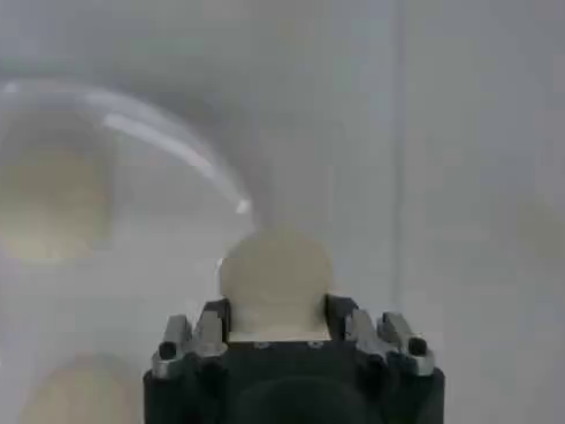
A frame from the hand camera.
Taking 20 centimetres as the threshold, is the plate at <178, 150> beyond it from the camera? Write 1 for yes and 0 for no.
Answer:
1
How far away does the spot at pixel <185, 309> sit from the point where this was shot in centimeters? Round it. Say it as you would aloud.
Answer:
thirty centimetres
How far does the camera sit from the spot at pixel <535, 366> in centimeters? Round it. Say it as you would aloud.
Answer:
forty-five centimetres
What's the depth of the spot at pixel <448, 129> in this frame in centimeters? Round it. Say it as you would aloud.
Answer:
forty-one centimetres
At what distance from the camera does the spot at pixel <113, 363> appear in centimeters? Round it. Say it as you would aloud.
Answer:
twenty-eight centimetres
